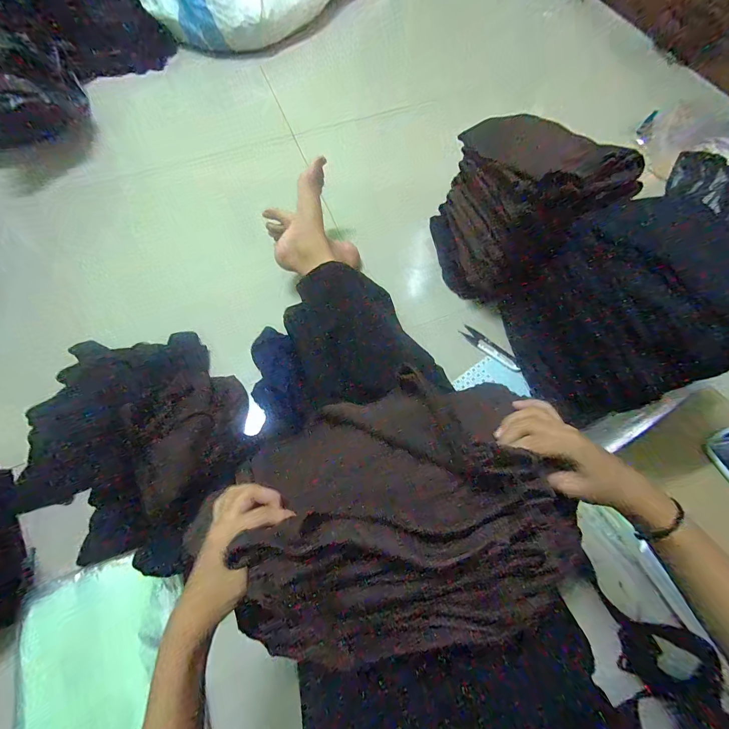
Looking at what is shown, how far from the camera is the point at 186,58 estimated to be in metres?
1.021

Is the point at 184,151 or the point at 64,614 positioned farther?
the point at 184,151

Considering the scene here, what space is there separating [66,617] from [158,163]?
1.001 meters

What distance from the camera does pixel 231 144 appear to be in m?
0.961

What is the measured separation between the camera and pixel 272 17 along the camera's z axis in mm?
961

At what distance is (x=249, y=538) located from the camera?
269mm

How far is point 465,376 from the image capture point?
61.4cm

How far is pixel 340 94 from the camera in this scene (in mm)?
1140

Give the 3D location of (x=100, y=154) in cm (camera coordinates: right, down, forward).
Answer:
(-66.8, -53.1, 89.4)

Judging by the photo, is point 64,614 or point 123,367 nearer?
point 64,614

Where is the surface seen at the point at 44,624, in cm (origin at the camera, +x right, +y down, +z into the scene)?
(-40.0, 32.5, 44.1)

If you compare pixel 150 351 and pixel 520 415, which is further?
pixel 150 351

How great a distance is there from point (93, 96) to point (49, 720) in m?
1.252

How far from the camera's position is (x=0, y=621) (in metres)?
0.562

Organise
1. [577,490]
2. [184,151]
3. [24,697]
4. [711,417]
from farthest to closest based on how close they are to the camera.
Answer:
1. [184,151]
2. [711,417]
3. [24,697]
4. [577,490]

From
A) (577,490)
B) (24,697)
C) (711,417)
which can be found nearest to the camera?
(577,490)

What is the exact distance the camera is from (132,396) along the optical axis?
0.547m

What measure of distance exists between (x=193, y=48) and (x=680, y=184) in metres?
1.300

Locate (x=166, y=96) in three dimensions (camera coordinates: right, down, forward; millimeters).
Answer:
(-546, -738, 975)

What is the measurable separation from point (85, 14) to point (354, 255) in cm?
116.3

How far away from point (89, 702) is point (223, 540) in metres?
0.367

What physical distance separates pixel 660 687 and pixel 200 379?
74.3 cm

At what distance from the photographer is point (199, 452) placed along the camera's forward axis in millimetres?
529
